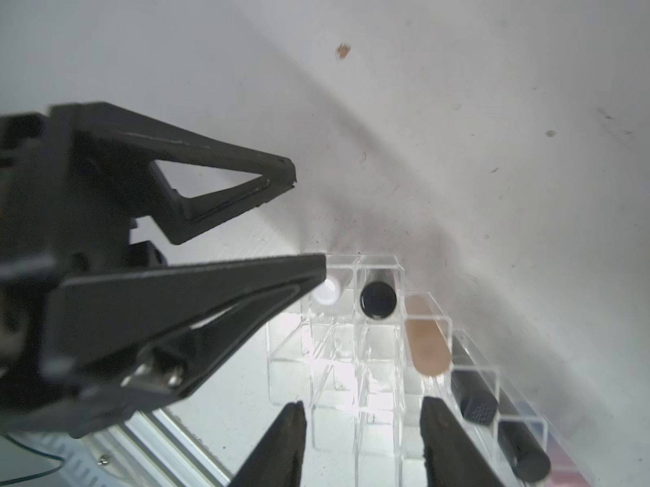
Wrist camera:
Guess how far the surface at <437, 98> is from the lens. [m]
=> 0.202m.
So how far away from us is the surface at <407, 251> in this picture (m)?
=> 0.211m.
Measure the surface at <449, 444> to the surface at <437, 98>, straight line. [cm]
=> 20.9cm.
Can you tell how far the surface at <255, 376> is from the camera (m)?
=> 0.241m.
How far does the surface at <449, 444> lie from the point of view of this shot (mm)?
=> 65mm.
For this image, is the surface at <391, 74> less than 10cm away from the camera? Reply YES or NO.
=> NO.
